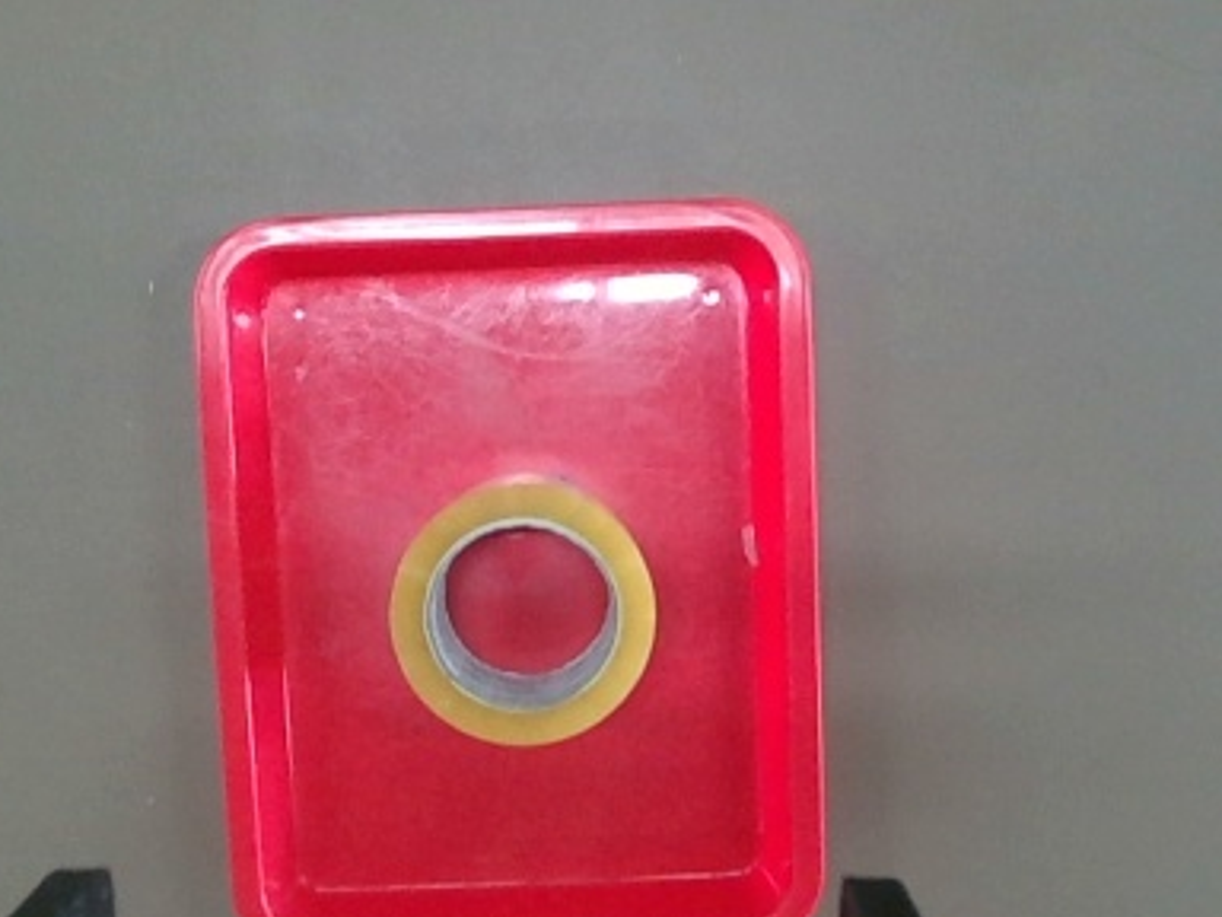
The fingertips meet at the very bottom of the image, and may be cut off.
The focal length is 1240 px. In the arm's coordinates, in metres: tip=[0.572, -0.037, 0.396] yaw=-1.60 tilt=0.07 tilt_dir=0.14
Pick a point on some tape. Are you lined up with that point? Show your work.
Tape: pixel (504, 708)
Spot straight below the gripper: (551, 551)
Gap right in the image ≈ -0.020 m
Gap up in the image ≈ -0.061 m
Image right, in the arm's axes = (cos(yaw), sin(yaw)) = (cos(-1.60), sin(-1.60)) = (-0.029, -1.000)
Image up, in the arm's axes = (-sin(yaw), cos(yaw)) = (1.000, -0.029)
Move = gap right × image right + gap up × image up = -0.020 × (-0.029, -1.000) + (-0.061) × (1.000, -0.029) = (-0.060, 0.022) m
New position = tip + move = (0.572, -0.037) + (-0.060, 0.022) = (0.512, -0.015) m
Length of the move = √((-0.060)² + 0.022²) = 0.064 m
Lined up (within 0.02 m)? 0.064 ≥ 0.02, so no
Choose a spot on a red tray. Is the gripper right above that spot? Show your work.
Red tray: pixel (396, 367)
Spot straight below the gripper: (551, 551)
Gap right in the image ≈ -0.071 m
Gap up in the image ≈ 0.085 m
Image right, in the arm's axes = (cos(yaw), sin(yaw)) = (cos(-1.60), sin(-1.60)) = (-0.029, -1.000)
Image up, in the arm's axes = (-sin(yaw), cos(yaw)) = (1.000, -0.029)
Move = gap right × image right + gap up × image up = -0.071 × (-0.029, -1.000) + 0.085 × (1.000, -0.029) = (0.087, 0.069) m
New position = tip + move = (0.572, -0.037) + (0.087, 0.069) = (0.659, 0.032) m
Length of the move = √(0.087² + 0.069²) = 0.111 m
Lined up (within 0.02 m)? 0.111 ≥ 0.02, so no
